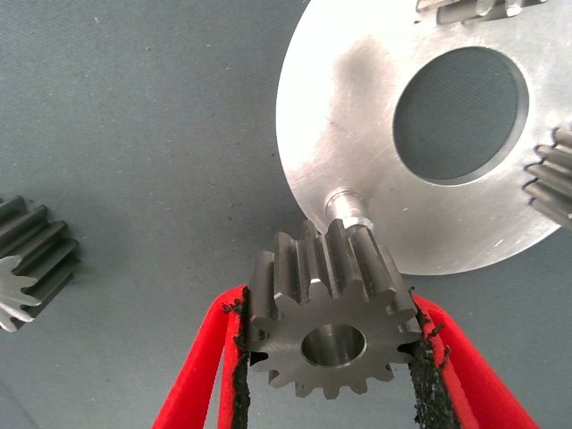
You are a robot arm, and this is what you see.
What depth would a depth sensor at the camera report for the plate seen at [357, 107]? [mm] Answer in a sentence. The estimated depth of the plate seen at [357, 107] from the camera is 129 millimetres.
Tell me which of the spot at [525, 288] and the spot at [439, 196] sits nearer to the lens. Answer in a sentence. In the comparison between the spot at [525, 288] and the spot at [439, 196], the closer to the camera is the spot at [439, 196].
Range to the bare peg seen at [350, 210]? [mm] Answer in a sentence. The camera sees the bare peg seen at [350, 210] at a depth of 131 millimetres.
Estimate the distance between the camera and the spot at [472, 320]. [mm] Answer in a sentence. From the viewpoint of this photo, the spot at [472, 320] is 181 millimetres away.
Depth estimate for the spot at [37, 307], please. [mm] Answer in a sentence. The camera is separated from the spot at [37, 307] by 142 millimetres.
